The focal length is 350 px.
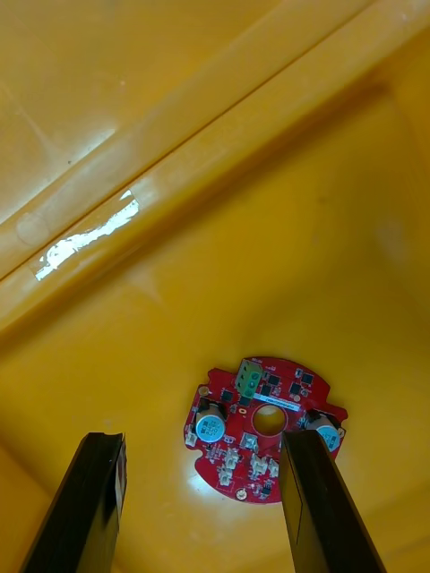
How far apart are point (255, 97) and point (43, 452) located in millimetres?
242

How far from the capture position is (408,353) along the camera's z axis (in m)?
0.20

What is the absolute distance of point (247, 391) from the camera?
7.87 inches

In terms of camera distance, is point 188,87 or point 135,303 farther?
point 135,303

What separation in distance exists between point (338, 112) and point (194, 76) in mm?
91

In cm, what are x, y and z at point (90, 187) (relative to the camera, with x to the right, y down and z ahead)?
(-4.0, -3.1, 12.0)

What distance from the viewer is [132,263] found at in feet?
0.63

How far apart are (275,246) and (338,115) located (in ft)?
0.23

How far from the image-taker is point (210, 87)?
11.0 cm

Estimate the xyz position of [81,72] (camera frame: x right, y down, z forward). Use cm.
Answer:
(-6.1, -10.0, 16.9)

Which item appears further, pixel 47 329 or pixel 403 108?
pixel 47 329

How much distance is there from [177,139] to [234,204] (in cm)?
7.2

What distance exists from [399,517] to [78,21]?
0.34 meters

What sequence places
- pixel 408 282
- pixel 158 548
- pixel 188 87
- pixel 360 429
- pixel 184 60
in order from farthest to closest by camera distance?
pixel 158 548
pixel 360 429
pixel 408 282
pixel 184 60
pixel 188 87

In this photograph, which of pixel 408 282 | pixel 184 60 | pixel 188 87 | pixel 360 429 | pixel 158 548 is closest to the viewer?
pixel 188 87

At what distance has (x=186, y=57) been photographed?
16.6 cm

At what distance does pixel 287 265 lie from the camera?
18.9cm

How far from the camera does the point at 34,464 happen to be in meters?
0.23

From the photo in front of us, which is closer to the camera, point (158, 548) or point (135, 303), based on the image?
point (135, 303)

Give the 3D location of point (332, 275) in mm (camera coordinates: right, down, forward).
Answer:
(68, -1, 189)

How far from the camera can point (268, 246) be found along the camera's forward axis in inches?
7.36

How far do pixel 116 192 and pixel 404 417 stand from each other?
20.8 cm

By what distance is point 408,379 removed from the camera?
203 millimetres
